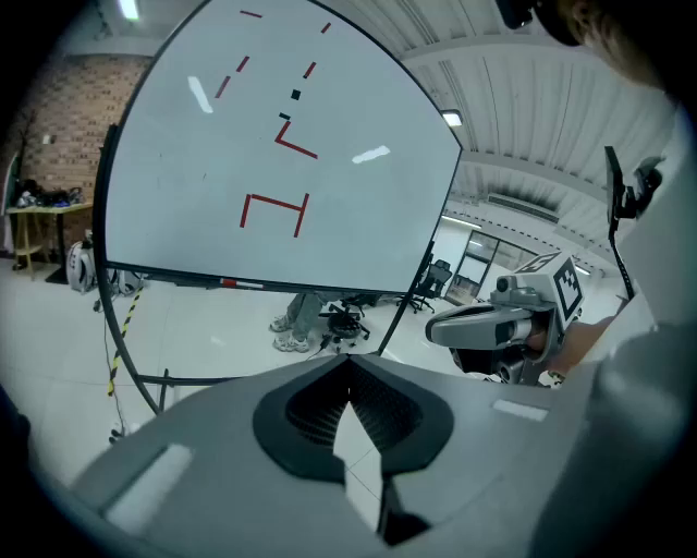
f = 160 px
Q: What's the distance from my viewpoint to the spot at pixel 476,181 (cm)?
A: Approx. 241.5 cm.
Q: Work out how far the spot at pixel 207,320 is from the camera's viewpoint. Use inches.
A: Approx. 51.3 in.
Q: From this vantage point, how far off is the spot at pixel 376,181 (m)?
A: Approx. 0.497 m.
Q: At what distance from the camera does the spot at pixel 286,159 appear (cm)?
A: Approx. 34.1 cm.
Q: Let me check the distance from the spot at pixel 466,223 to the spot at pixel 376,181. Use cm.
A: Approx. 509.9 cm.
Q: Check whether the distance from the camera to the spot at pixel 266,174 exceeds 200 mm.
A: Yes.
